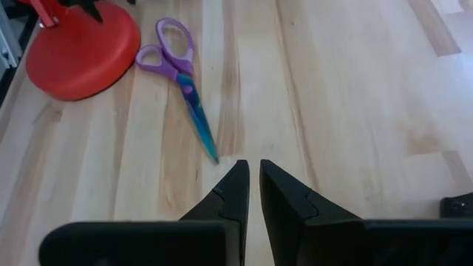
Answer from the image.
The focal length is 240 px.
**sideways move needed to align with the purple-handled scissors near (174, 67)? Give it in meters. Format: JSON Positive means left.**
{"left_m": 0.082}

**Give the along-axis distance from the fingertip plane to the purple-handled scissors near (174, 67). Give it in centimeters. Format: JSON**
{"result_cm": 20.0}

